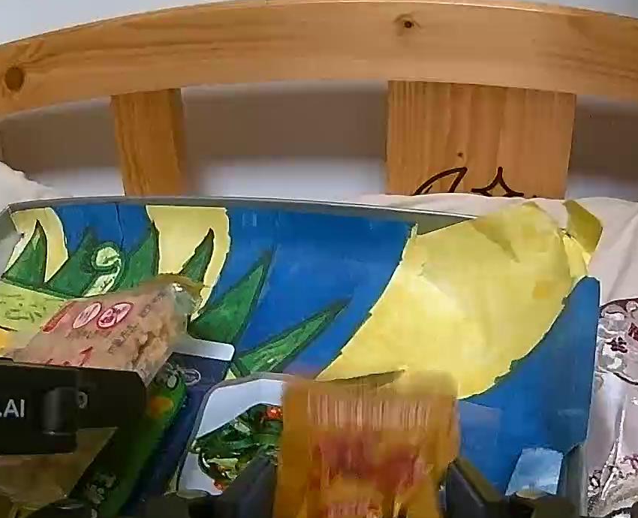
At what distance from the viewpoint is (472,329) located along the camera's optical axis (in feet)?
0.780

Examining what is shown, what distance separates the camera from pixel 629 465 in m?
0.173

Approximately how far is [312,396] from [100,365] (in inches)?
3.23

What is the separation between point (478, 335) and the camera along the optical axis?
0.235m

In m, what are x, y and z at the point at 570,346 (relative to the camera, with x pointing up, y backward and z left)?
(-0.030, -0.190, -0.092)

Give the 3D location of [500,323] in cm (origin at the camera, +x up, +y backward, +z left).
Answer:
(-2.7, -23.1, -7.8)

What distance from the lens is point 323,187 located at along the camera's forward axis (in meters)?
0.394

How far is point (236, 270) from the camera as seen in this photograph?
29.0 centimetres

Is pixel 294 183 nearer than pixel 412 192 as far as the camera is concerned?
No

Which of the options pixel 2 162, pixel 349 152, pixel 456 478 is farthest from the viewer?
pixel 2 162

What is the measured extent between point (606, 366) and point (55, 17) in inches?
18.45

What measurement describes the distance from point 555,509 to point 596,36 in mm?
306

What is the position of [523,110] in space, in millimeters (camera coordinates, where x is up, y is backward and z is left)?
(95, -324, -124)

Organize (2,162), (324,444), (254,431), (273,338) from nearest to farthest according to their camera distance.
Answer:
(324,444)
(254,431)
(273,338)
(2,162)

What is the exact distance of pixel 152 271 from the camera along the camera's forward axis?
304 mm

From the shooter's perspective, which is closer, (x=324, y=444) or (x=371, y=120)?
(x=324, y=444)

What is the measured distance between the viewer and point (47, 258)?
33.4 cm

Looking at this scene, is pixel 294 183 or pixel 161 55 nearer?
pixel 161 55

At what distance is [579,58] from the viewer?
302 millimetres

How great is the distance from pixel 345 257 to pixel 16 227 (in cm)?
23.5

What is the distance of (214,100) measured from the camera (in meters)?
0.373

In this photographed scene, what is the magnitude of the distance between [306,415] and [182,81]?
0.273 m

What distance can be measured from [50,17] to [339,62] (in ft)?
0.877
